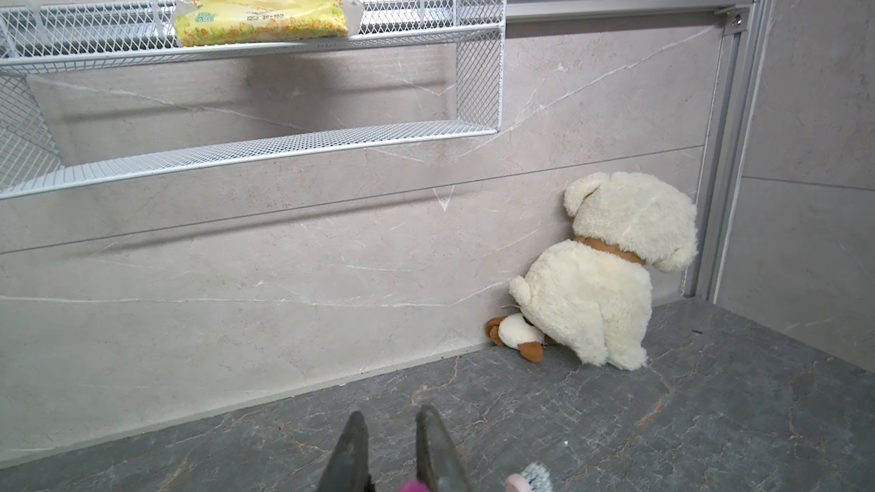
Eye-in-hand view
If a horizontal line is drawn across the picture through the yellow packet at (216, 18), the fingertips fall below it.
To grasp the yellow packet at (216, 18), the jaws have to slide left.
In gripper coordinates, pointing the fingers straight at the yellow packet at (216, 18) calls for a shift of 0.125 m to the left and 0.111 m up.
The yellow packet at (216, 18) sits 0.241 m from the camera.
